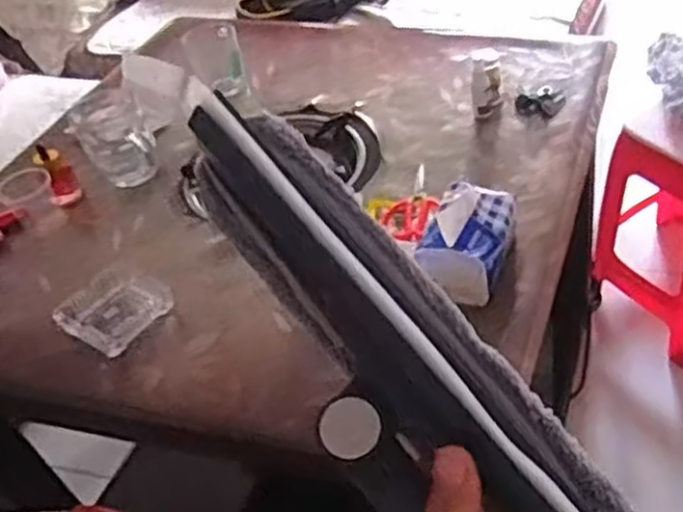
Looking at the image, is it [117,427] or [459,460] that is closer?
[459,460]

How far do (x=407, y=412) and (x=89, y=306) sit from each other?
80.3cm

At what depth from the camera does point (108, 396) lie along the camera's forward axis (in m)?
0.953

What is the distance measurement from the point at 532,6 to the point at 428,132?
1.148m

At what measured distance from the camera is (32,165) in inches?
46.42

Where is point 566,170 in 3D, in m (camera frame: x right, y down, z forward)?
(0.325, -0.123, 1.051)

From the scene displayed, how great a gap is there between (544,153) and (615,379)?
76.2cm

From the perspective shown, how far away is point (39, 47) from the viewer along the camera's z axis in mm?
2383

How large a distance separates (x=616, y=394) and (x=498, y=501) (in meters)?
1.451

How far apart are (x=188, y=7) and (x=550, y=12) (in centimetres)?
117.8

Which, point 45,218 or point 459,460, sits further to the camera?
point 45,218

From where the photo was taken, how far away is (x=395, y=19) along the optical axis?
7.123 ft

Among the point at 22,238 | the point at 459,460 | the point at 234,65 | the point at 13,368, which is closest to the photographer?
the point at 459,460

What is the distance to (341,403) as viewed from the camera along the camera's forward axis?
0.968 feet

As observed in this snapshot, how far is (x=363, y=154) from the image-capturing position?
119.9 cm

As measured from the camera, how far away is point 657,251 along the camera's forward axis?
1889 millimetres

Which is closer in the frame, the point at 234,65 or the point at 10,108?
the point at 234,65

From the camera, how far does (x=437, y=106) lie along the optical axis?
1250 mm

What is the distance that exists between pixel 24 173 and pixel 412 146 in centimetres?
54.8

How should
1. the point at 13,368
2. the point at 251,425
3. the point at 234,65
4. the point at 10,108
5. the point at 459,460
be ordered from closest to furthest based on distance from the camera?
the point at 459,460 → the point at 251,425 → the point at 13,368 → the point at 234,65 → the point at 10,108

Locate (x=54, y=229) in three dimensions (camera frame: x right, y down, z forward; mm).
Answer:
(-406, -40, 1202)

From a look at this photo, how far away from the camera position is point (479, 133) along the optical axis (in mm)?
1183

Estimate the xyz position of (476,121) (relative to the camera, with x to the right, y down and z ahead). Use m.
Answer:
(0.220, -0.216, 1.198)
